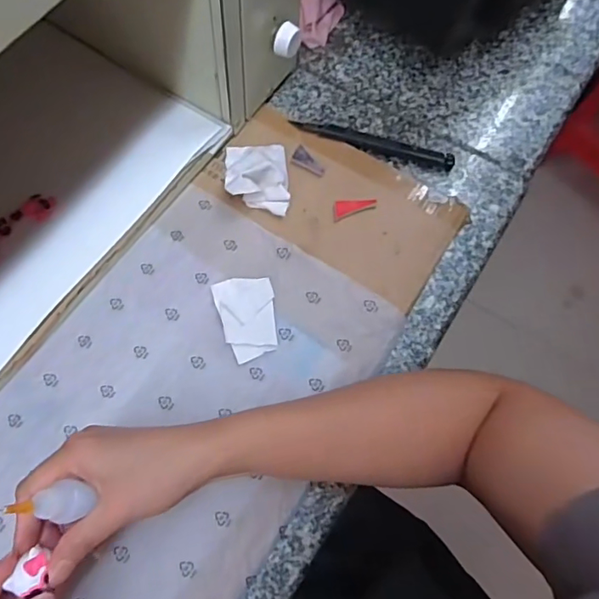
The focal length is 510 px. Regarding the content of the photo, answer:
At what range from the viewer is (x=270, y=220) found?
44.6 cm

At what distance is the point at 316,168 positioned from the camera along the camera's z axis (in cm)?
47.1

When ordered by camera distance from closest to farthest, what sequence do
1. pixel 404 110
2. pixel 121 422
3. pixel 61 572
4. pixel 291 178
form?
pixel 61 572, pixel 121 422, pixel 291 178, pixel 404 110

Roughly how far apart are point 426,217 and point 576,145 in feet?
3.528

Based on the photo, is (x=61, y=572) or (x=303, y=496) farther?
(x=303, y=496)

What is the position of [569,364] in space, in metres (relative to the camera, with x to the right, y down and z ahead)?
(0.695, 0.171, 1.412)

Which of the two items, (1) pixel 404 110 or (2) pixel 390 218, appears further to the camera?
(1) pixel 404 110

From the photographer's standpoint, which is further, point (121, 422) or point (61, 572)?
point (121, 422)

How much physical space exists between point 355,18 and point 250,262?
0.323 metres

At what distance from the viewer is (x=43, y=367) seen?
1.243ft

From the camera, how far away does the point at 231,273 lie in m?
0.423

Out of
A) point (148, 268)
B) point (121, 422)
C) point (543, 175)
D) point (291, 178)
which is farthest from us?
point (543, 175)

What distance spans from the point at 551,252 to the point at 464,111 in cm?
101.1

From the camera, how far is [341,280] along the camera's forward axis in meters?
0.426

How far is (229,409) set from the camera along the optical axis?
1.249 feet

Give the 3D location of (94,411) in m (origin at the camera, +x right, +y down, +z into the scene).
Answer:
(-0.154, 0.085, 0.369)

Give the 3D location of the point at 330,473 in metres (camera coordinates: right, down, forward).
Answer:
(0.019, 0.115, 0.336)

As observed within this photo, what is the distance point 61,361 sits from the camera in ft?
1.257

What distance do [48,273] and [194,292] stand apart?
12.4cm

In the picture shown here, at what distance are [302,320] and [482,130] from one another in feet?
0.897

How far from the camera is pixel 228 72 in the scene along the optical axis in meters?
0.418

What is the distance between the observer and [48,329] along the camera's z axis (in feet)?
1.262

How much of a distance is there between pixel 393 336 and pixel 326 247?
0.092 m
